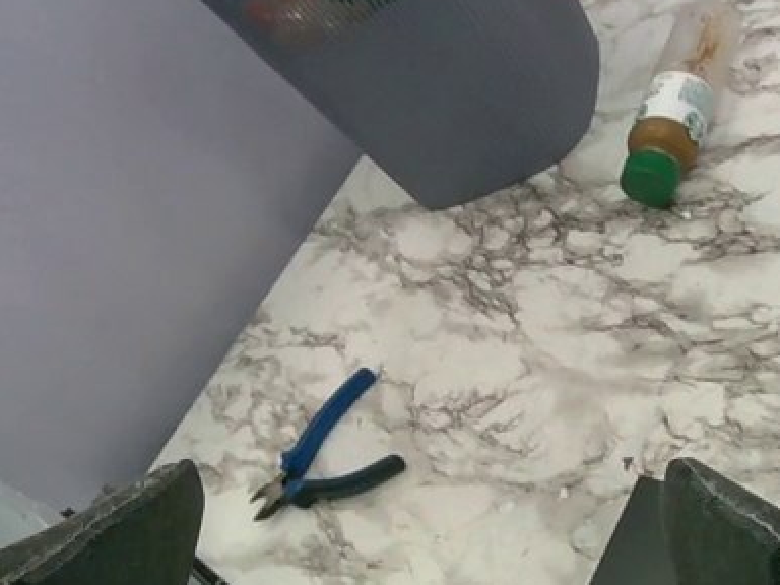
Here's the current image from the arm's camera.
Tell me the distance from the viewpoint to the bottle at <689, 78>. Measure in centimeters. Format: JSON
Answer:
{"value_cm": 57.5}
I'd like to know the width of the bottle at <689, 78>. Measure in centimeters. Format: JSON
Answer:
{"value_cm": 5.2}
